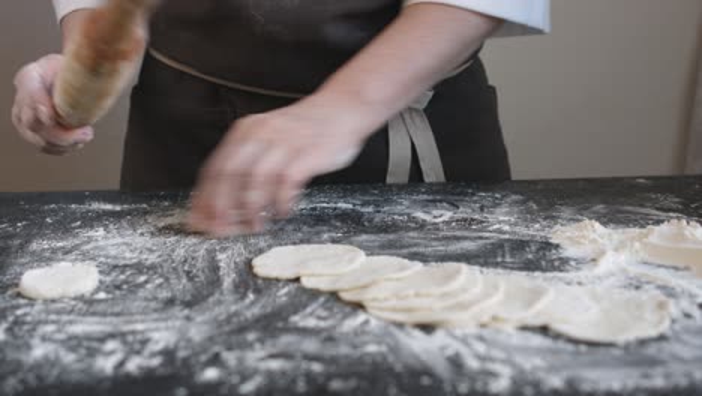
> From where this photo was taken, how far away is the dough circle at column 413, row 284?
Roughly 770 millimetres.
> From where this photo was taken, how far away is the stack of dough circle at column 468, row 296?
Roughly 744 millimetres.
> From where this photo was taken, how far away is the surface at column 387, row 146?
Roughly 1037 millimetres.
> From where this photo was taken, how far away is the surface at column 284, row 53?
Roughly 1006 millimetres.
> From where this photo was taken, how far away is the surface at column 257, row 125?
Roughly 822 millimetres.
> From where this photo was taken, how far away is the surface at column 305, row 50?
Roughly 1007 millimetres.
